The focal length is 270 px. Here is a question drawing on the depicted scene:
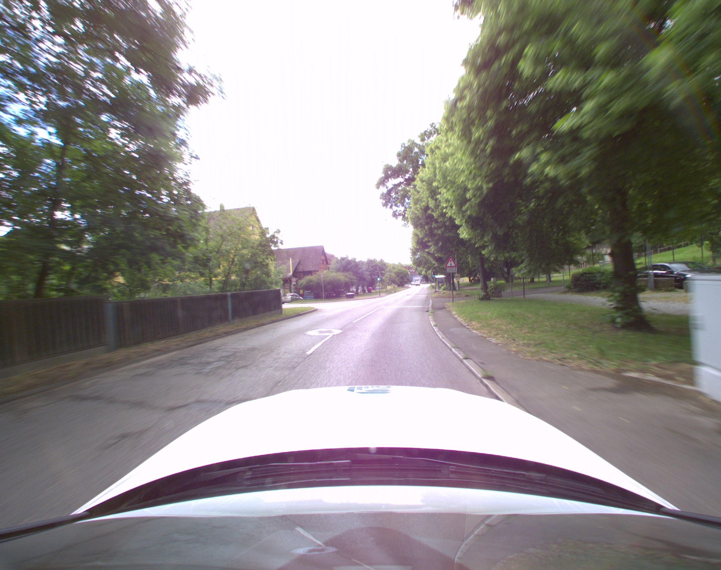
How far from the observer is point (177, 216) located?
6.49 m

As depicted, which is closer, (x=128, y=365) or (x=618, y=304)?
(x=128, y=365)

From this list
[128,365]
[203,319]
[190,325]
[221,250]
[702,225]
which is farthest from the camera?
[221,250]

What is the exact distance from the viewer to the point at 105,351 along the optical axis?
5374mm

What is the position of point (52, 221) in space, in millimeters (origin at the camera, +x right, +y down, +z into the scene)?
(-8386, -1635, 7217)

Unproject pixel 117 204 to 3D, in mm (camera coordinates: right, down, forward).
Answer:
(-5398, -1694, 5870)

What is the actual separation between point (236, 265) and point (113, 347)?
33.3 feet

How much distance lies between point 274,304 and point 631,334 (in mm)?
12105

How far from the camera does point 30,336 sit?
4275mm

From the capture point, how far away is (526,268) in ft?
30.0

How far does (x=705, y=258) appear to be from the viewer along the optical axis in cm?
367

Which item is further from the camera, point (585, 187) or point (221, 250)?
point (221, 250)

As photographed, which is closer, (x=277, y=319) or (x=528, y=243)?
(x=528, y=243)

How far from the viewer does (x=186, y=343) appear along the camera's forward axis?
6.95 meters

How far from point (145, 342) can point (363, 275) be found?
127 ft

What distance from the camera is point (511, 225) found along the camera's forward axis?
10.3m

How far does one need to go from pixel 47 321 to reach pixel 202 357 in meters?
2.44

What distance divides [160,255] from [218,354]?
179 inches

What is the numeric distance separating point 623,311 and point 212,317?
35.5 ft

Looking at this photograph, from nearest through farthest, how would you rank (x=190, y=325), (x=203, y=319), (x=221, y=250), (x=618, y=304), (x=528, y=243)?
(x=618, y=304) < (x=190, y=325) < (x=203, y=319) < (x=528, y=243) < (x=221, y=250)

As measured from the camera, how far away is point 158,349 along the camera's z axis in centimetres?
612

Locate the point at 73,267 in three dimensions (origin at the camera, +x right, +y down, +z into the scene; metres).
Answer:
(-8.76, -0.46, 8.08)

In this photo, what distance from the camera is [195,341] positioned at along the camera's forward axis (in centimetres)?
714
